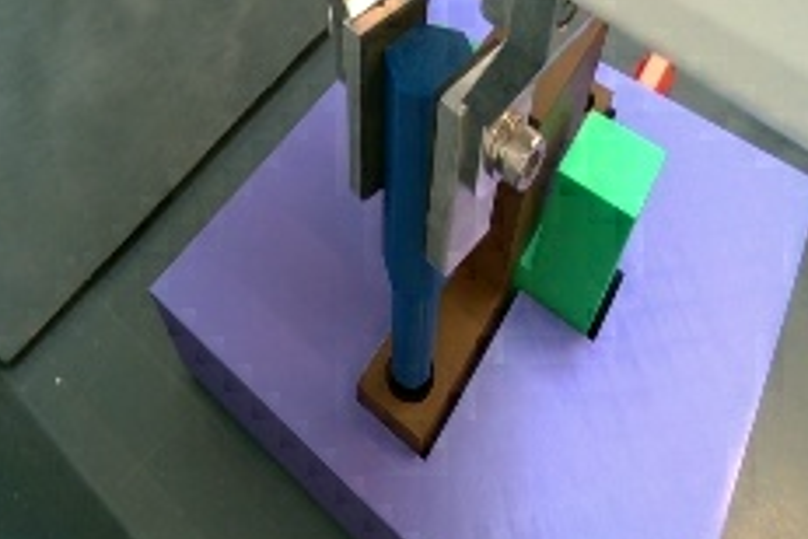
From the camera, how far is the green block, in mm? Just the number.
192
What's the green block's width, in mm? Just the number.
30
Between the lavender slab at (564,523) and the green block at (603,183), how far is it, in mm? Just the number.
92
